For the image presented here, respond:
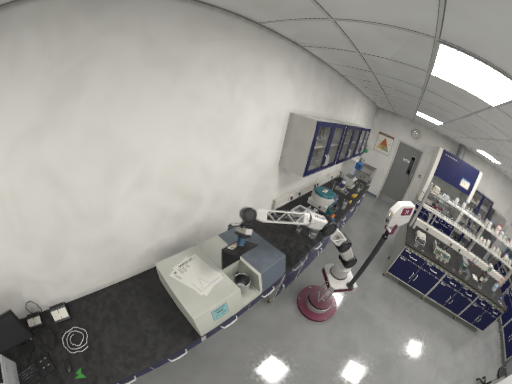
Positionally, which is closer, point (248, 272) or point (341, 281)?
point (248, 272)

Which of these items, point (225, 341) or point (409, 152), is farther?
point (409, 152)

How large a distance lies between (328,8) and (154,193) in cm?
152.3

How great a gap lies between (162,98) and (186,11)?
559mm

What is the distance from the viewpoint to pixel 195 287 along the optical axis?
1.095 meters

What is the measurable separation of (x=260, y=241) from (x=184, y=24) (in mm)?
1660

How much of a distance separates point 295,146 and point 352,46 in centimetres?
112.4

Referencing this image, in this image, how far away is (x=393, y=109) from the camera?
380.4 cm

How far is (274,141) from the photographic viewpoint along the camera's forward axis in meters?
1.888

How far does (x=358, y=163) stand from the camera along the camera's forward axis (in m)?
3.774

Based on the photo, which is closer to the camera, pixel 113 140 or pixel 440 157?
pixel 113 140

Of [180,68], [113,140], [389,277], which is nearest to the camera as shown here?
[113,140]

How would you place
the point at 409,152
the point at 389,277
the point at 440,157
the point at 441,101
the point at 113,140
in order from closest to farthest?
the point at 113,140, the point at 441,101, the point at 389,277, the point at 440,157, the point at 409,152

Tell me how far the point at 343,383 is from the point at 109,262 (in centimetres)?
253.8

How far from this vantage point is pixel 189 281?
1.124m

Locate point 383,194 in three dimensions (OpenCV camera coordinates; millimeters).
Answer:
(4104, 80, 5320)

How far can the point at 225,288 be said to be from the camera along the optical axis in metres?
1.137

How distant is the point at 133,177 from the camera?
1.021 m

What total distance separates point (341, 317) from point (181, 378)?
6.625 feet

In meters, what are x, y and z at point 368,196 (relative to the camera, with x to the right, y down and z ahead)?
(3.589, 0.144, 5.480)

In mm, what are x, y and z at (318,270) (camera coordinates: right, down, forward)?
(959, 1204, 2707)

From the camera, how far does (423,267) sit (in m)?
2.093

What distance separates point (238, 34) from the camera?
40.36 inches
